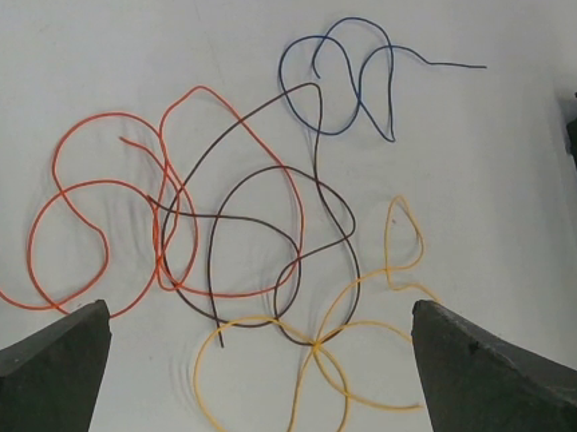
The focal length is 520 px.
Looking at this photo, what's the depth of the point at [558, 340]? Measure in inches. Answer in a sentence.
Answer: The point at [558, 340] has a depth from the camera of 19.5 inches.
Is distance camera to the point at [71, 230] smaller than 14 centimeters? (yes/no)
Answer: no
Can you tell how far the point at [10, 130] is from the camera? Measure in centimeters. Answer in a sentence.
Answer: The depth of the point at [10, 130] is 31.9 centimeters.
